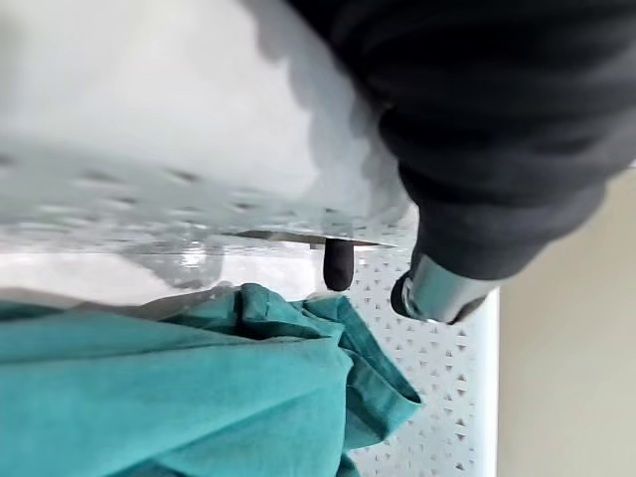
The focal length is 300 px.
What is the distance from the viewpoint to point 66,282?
4.85 inches

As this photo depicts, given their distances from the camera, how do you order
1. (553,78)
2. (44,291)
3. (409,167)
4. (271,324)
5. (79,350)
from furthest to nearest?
1. (271,324)
2. (44,291)
3. (79,350)
4. (409,167)
5. (553,78)

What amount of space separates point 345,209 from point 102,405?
7.4 cm

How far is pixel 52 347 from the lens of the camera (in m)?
0.079

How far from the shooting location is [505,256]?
0.064 meters

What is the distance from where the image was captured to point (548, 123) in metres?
0.039

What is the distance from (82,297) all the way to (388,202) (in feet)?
0.427

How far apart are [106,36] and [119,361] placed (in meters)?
0.086

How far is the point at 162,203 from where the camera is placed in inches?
2.12

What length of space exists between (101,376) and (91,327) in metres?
0.027

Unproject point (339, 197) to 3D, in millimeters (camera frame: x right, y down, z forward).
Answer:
(3, -11, 66)

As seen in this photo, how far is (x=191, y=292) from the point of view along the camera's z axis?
0.181 meters

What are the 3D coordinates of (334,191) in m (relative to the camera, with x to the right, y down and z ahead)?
(0.002, -0.012, 0.063)

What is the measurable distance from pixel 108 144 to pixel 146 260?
0.502 feet

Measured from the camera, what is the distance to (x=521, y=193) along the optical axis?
0.049m

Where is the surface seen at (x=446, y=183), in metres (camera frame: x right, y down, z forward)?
(0.021, -0.011, 0.053)

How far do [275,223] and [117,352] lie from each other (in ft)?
0.226

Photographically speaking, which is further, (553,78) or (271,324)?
(271,324)

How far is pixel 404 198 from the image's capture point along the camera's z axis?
80mm

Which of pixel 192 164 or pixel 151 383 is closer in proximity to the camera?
pixel 192 164

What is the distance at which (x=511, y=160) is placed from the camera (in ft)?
0.146

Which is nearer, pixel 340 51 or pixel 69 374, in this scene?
pixel 340 51

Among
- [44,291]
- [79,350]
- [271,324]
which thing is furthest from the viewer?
[271,324]
